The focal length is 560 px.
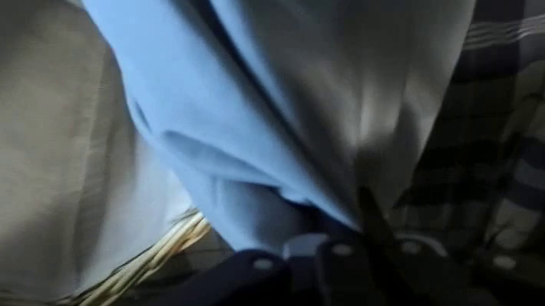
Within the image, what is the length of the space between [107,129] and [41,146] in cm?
7.5

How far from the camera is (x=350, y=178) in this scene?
154mm

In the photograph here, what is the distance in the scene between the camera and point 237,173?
156 mm

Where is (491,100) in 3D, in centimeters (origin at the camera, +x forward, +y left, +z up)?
(101.0, -37.9, 9.0)

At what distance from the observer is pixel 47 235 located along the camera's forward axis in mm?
497

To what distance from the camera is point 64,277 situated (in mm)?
485

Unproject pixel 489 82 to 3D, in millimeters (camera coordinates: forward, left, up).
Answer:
(980, -364, 119)

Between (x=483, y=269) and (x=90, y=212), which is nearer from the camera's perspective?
(x=483, y=269)

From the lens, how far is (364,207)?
0.154 m

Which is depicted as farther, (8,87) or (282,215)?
(8,87)

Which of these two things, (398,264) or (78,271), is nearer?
(398,264)

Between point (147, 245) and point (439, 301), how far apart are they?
1.370 ft

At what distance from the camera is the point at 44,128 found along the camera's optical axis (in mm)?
557

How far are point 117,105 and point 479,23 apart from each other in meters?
0.575

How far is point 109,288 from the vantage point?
487 mm

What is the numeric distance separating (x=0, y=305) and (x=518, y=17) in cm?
81.0

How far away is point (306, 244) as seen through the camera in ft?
0.461

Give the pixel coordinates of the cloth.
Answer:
[234, 58]
